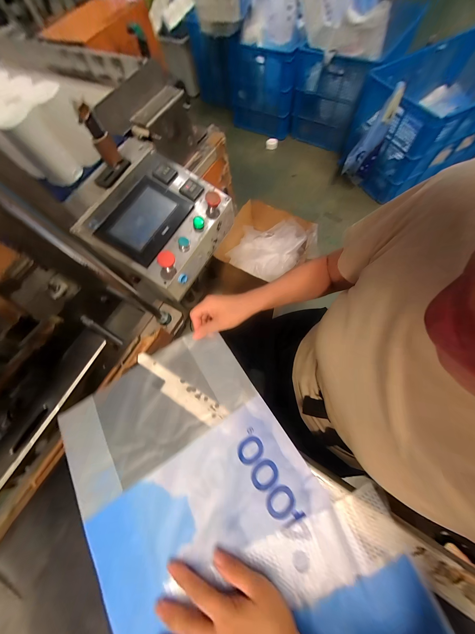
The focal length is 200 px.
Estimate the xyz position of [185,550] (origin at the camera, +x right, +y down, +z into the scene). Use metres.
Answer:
(-0.070, 0.310, 0.266)

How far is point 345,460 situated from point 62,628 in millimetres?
455

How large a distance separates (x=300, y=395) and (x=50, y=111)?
78.9 cm

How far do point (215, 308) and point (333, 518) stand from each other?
0.34 metres

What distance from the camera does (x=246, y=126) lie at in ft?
6.42

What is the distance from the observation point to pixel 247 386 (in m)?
0.34

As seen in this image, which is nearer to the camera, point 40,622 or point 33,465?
point 40,622

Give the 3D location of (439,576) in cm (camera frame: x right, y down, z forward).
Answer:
(24.2, 31.1, 23.9)

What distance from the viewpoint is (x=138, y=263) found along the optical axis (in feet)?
1.56

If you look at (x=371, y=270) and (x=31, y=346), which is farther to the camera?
(x=31, y=346)

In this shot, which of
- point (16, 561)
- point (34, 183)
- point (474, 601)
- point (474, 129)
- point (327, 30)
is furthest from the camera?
point (327, 30)

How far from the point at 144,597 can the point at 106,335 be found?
49.3 cm

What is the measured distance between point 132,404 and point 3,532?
0.25 metres

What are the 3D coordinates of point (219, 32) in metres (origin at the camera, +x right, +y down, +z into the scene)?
(-0.141, -2.179, 1.531)

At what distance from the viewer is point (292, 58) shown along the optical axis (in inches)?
54.61

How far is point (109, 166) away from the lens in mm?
518

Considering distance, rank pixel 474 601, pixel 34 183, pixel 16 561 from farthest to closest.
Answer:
pixel 34 183 → pixel 16 561 → pixel 474 601

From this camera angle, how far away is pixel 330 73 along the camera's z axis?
1.32 metres

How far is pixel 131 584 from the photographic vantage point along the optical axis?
0.831 ft

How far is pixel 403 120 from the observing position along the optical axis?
111.1cm

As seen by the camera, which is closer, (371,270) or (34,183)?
(371,270)

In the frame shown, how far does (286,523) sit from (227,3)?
2.53m

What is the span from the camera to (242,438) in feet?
1.00
